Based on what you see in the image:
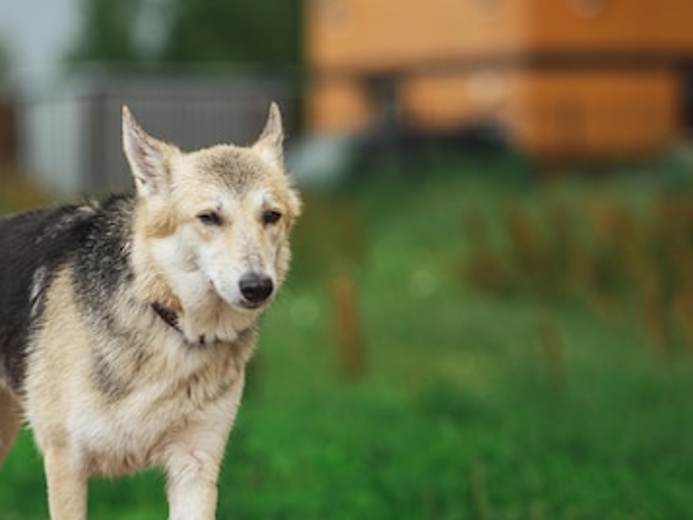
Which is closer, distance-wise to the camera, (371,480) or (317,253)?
(371,480)

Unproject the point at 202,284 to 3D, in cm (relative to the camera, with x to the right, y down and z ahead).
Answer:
(-48, 8, 648)

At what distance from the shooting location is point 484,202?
2635cm

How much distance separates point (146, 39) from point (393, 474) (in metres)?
59.7

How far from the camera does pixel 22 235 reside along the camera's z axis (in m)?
7.56

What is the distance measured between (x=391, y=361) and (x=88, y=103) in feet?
71.3

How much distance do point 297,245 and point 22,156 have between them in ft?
64.6

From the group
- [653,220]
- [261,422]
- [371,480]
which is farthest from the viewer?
[653,220]

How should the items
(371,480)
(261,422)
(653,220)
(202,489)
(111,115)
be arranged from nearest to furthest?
(202,489), (371,480), (261,422), (653,220), (111,115)

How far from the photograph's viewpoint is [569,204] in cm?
2142

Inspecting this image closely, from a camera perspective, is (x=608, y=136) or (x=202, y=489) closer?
(x=202, y=489)

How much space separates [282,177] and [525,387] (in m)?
7.22

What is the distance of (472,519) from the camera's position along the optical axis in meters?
9.75

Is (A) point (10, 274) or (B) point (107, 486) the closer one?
(A) point (10, 274)

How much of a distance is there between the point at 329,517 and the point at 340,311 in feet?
16.0

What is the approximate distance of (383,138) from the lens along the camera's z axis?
30437mm

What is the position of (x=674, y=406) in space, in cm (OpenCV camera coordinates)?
(214, 96, 1274)

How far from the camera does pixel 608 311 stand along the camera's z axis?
56.8 feet

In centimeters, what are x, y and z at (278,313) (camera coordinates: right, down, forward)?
(-69, 54, 1967)

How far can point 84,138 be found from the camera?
3716cm

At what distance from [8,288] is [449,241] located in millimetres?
17189

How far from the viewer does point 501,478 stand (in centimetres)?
1065

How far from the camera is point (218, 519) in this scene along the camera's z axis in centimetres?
974
